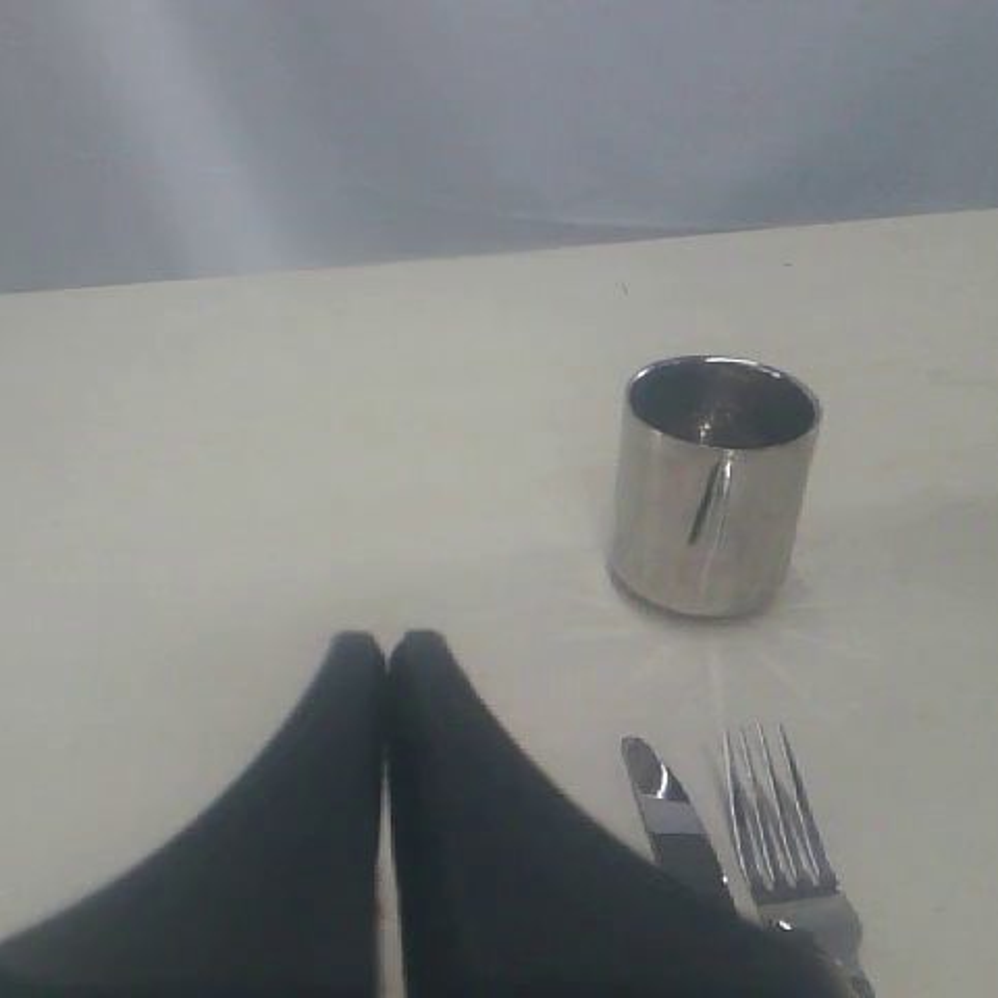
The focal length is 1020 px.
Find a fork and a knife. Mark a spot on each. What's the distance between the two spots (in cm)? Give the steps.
Fork: pixel (778, 841), depth: about 30.2 cm
Knife: pixel (676, 832), depth: about 30.8 cm
Offset across the image: about 2.8 cm
Depth offset = 30.8 - 30.2 = 0.6 cm
Distance = sqrt(offset across the image^2 + depth offset^2) = sqrt(2.8^2 + 0.6^2) = 2.9 cm
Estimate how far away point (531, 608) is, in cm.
39.8
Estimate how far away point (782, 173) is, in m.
0.789
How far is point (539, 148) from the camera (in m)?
0.765
